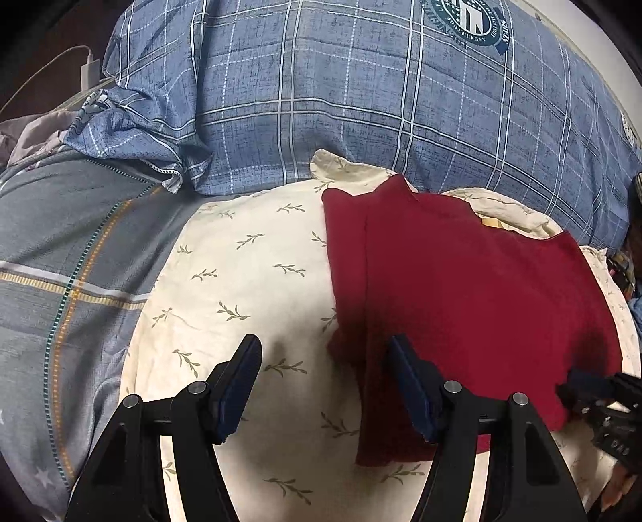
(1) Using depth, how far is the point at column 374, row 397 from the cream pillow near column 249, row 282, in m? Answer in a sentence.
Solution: The cream pillow near column 249, row 282 lies at a distance from the point at column 374, row 397 of about 0.120 m.
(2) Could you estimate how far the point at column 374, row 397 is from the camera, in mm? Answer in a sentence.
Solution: The distance between the lens and the point at column 374, row 397 is 122 mm.
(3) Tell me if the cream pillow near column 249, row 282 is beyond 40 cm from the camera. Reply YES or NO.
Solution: NO
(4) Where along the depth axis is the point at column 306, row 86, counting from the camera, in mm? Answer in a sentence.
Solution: Measured from the camera, the point at column 306, row 86 is 224 mm away.
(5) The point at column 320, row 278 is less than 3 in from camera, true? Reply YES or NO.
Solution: NO
